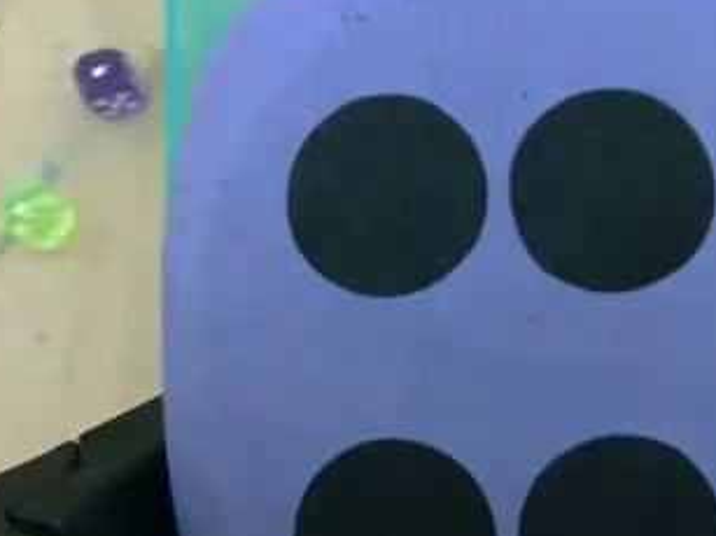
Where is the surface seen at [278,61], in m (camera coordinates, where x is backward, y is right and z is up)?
(-0.064, -0.006, 0.017)

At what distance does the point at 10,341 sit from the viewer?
212mm

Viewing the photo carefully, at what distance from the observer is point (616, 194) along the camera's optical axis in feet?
0.189

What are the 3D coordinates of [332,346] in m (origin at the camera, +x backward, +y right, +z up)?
(-0.063, -0.002, -0.006)

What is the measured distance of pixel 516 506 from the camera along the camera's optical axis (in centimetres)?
6.0

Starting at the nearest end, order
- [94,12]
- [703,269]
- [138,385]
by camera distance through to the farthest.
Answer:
[703,269], [138,385], [94,12]

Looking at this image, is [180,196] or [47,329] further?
[47,329]

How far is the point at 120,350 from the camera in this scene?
207mm

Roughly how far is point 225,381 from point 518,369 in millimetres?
24

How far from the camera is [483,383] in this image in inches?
2.36

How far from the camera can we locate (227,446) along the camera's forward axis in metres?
0.065

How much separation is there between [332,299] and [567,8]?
3.0 centimetres

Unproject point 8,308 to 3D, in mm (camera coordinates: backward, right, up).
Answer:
(-214, -88, -10)

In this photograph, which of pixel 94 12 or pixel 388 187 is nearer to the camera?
pixel 388 187

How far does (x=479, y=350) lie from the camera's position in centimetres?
6.0

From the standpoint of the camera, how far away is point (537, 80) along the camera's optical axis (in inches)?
2.32

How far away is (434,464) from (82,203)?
0.178m

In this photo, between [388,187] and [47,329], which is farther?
[47,329]

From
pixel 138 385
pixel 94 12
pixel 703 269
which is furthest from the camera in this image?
pixel 94 12

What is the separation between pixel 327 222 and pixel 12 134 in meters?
0.189

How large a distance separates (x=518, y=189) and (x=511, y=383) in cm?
1.5

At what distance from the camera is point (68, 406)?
0.206 metres

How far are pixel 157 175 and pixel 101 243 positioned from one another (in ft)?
0.075
